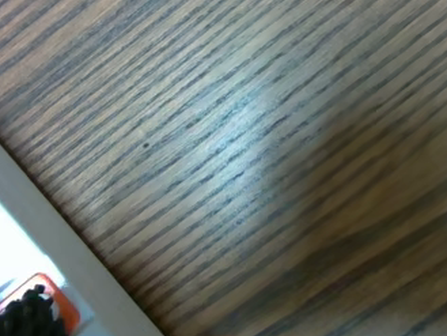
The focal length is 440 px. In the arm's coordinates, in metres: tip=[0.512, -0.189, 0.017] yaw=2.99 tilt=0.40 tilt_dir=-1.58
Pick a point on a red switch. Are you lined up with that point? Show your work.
Red switch: at (66, 310)
Where the gripper would land: (288, 291)
Gap right in the picture ≈ -0.050 m
Gap up in the picture ≈ -0.001 m
Picture right, in the arm's axes = (cos(yaw), sin(yaw)) = (cos(2.99), sin(2.99)) = (-0.989, 0.151)
Picture up, in the arm's axes = (-sin(yaw), cos(yaw)) = (-0.151, -0.989)
Move = gap right * picture right + gap up * picture up = -0.050 * (-0.989, 0.151) + (-0.001) * (-0.151, -0.989) = (0.050, -0.007) m
Target = tip + move = (0.512, -0.189) + (0.050, -0.007) = (0.562, -0.196) m
Length of the move = sqrt(0.050^2 + (-0.007)^2) = 0.050 m
Lined up (within 0.02 m)? 0.050 >= 0.02, so no
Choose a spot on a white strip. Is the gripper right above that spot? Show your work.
White strip: at (71, 232)
Where the gripper would land: (288, 291)
Gap right in the picture ≈ -0.059 m
Gap up in the picture ≈ 0.015 m
Picture right, in the arm's axes = (cos(yaw), sin(yaw)) = (cos(2.99), sin(2.99)) = (-0.989, 0.151)
Picture up, in the arm's axes = (-sin(yaw), cos(yaw)) = (-0.151, -0.989)
Move = gap right * picture right + gap up * picture up = -0.059 * (-0.989, 0.151) + 0.015 * (-0.151, -0.989) = (0.056, -0.024) m
Target = tip + move = (0.512, -0.189) + (0.056, -0.024) = (0.568, -0.213) m
Length of the move = sqrt(0.056^2 + (-0.024)^2) = 0.061 m
Lined up (within 0.02 m)? 0.061 >= 0.02, so no
